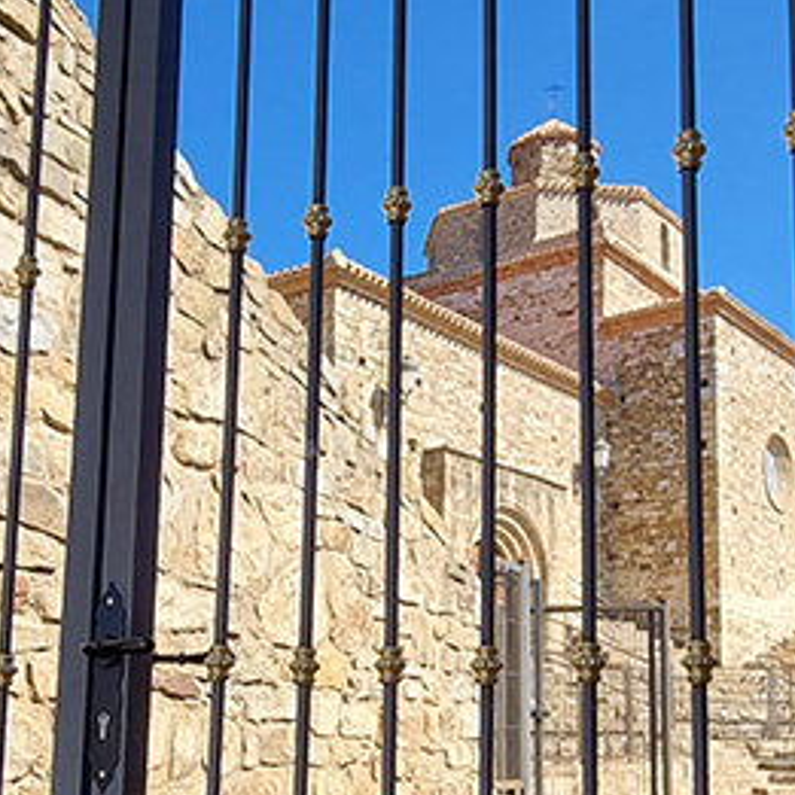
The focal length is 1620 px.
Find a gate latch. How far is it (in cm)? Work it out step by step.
Position in the image: (108, 680)
Edge pixels: (98, 790), (120, 586)
Size in pixels = √((120 − 98)² + (790 − 586)²) = 205 px
Physical size ≈ 21.7 cm
Depth = focal length × physical size ÷ size in pixels = 1620 × 21.7 ÷ 205 = 171.5 cm
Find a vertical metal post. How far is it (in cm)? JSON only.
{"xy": [135, 193], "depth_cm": 180.3}
